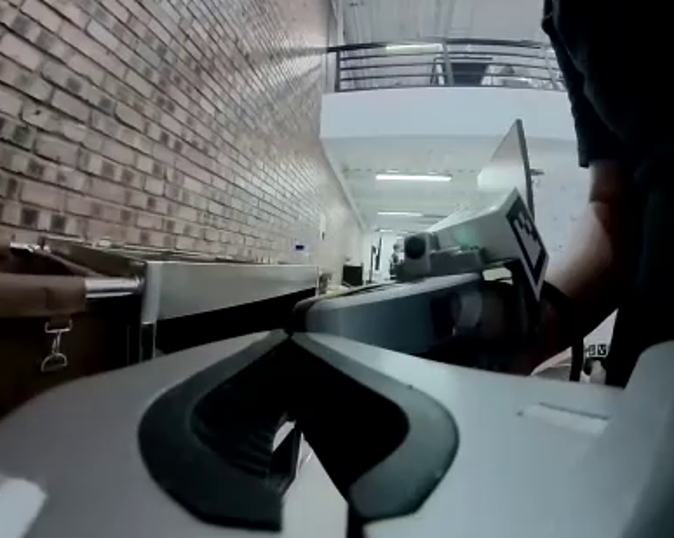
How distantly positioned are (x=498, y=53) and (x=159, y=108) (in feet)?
13.859

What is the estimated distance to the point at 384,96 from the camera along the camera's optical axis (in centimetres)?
271.9

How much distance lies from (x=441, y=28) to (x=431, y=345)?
19.200ft

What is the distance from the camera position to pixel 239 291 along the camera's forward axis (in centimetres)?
47.8

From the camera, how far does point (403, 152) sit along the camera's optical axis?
126.99 inches

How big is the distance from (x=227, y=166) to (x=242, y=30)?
840mm

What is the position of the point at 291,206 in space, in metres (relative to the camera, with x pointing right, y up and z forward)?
(-0.382, 0.532, 2.177)

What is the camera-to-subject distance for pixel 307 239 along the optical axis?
2.807 m

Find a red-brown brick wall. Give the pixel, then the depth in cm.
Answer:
(77, 26), 28.1 cm

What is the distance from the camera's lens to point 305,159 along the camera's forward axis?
2430mm

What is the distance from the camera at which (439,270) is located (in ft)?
0.620

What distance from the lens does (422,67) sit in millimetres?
2867

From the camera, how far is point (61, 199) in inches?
16.53

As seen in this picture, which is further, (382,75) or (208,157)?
(382,75)

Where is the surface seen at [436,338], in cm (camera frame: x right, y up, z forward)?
(5.5, -3.9, 14.8)

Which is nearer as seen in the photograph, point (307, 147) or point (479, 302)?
point (479, 302)

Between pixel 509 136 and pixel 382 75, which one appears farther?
pixel 382 75

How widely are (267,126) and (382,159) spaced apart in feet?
7.873
